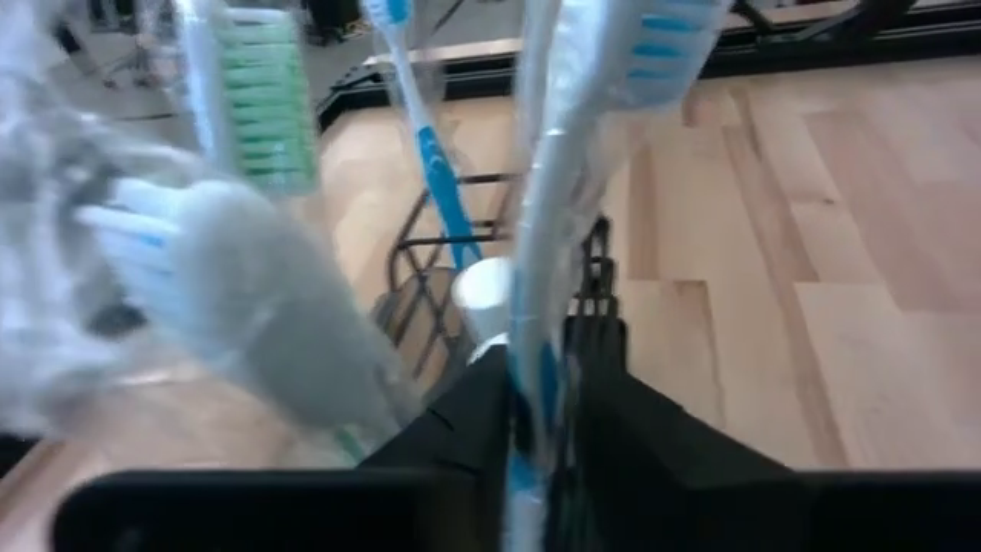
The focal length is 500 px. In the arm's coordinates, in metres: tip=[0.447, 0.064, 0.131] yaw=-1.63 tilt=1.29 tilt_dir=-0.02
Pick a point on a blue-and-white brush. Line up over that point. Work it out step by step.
Blue-and-white brush: at (540, 230)
Where the gripper would land: (540, 367)
Error right in the picture ≈ 0.003 m
Error up in the picture ≈ -0.006 m, ignoring height (the point only appears above the landing spot because of the viewpoint)
Picture right, in the arm's axes = (cos(yaw), sin(yaw)) = (cos(-1.63), sin(-1.63)) = (-0.059, -0.998)
Picture up, in the arm's axes = (-sin(yaw), cos(yaw)) = (0.998, -0.059)
Move = error right · picture right + error up · picture up = 0.003 · (-0.059, -0.998) + (-0.006) · (0.998, -0.059) = (-0.006, -0.003) m
Target = tip + move = (0.447, 0.064) + (-0.006, -0.003) = (0.441, 0.061) m
Length of the move = √((-0.006)² + (-0.003)²) = 0.007 m
Lined up to begin with (within 0.02 m)? 0.007 < 0.02, so yes
